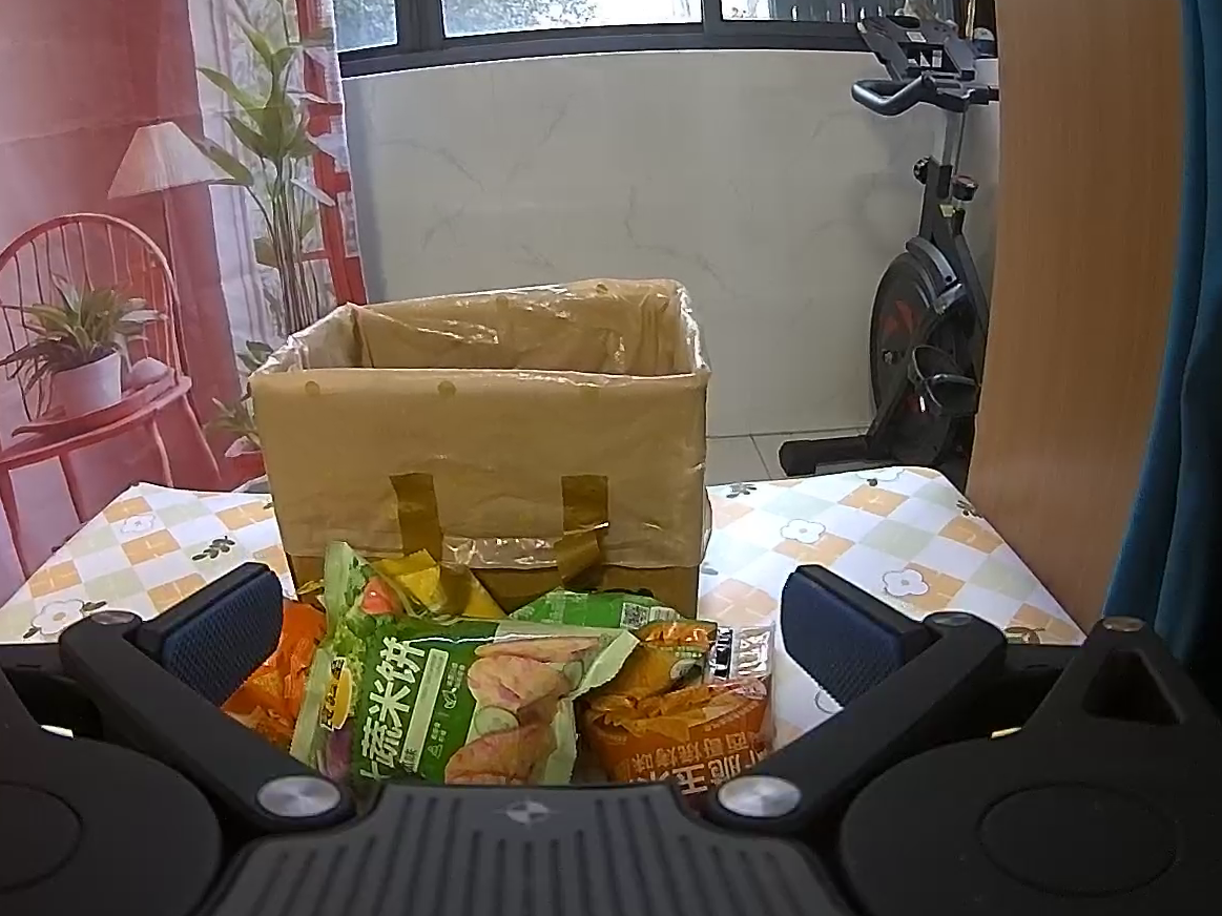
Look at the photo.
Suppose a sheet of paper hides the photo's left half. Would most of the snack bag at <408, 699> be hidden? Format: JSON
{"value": "yes"}
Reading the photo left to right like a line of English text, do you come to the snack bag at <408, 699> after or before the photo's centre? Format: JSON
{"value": "before"}
